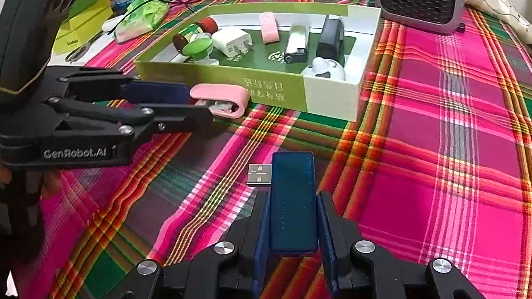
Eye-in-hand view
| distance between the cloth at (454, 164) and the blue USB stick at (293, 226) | 115 mm |
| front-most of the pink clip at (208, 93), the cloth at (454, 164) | the cloth |
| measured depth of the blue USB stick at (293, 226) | 108 mm |
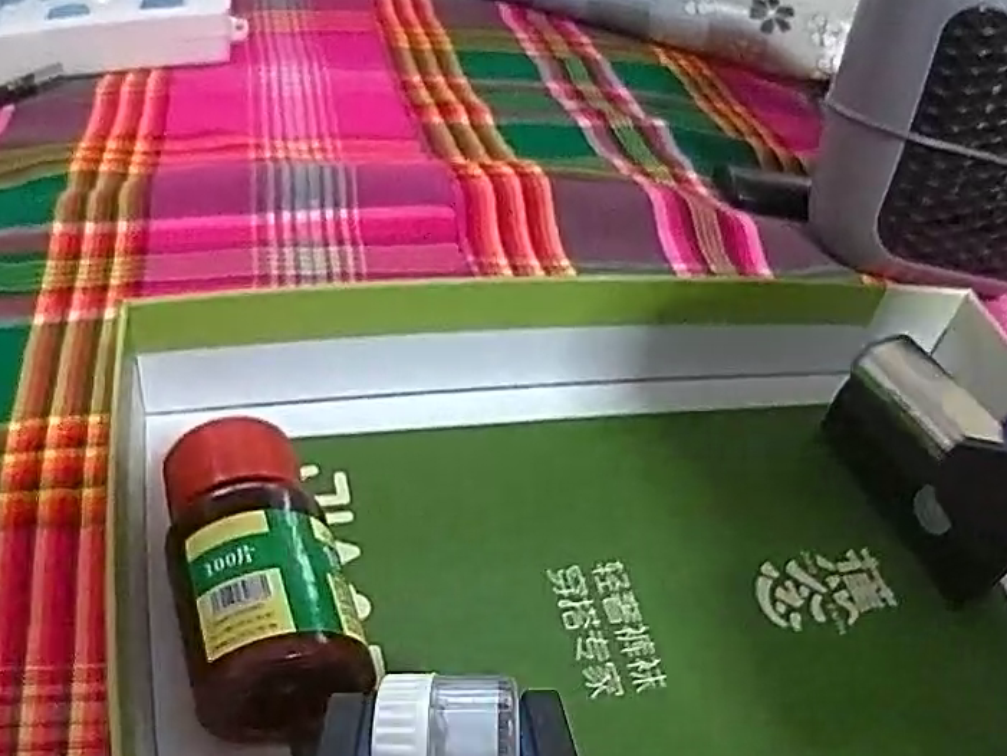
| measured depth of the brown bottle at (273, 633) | 136 mm |
